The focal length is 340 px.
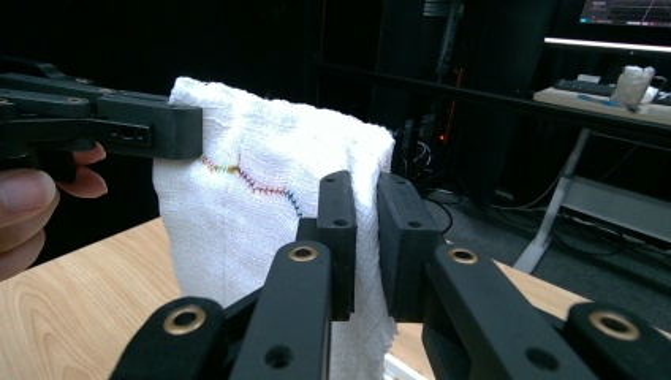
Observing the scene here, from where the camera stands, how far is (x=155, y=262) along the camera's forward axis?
470mm

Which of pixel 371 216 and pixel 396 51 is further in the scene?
pixel 396 51

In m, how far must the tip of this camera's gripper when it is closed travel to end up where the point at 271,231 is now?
0.056

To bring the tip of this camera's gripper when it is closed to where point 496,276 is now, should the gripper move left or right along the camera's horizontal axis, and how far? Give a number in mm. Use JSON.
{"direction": "right", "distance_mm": 22}

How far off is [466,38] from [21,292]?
2.013 m

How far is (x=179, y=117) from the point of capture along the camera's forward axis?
0.477 feet

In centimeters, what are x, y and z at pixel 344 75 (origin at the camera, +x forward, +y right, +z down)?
(134.7, 3.9, -45.4)

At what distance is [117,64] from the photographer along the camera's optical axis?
40.89 inches

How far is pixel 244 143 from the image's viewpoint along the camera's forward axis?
0.157m

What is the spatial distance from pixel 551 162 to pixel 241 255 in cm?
199.5

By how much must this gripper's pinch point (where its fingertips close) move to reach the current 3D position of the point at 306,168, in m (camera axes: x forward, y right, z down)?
(0.033, -0.021, -0.018)

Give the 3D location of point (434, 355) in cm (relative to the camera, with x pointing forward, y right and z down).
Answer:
(7.4, 2.2, 3.6)

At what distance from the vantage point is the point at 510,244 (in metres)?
1.627

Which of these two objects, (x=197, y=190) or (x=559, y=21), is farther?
(x=559, y=21)

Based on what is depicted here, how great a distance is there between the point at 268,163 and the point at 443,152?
2.043 meters

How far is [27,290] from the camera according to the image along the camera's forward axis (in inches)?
16.35

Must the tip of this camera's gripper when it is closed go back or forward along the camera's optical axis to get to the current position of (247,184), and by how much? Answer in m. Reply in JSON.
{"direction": "forward", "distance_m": 0.044}

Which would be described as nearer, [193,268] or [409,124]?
[193,268]

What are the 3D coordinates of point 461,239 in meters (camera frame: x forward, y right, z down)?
(1.641, 0.609, 0.234)

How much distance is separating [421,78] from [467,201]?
74.8cm

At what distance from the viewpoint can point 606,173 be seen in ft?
5.115

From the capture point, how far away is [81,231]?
4.091 feet

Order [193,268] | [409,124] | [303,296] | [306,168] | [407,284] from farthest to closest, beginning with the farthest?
[409,124]
[193,268]
[306,168]
[407,284]
[303,296]

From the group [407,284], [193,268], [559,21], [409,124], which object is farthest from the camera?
[409,124]

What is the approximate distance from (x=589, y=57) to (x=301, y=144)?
6.545ft

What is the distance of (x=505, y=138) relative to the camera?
4.805ft

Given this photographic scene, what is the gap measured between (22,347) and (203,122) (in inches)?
14.71
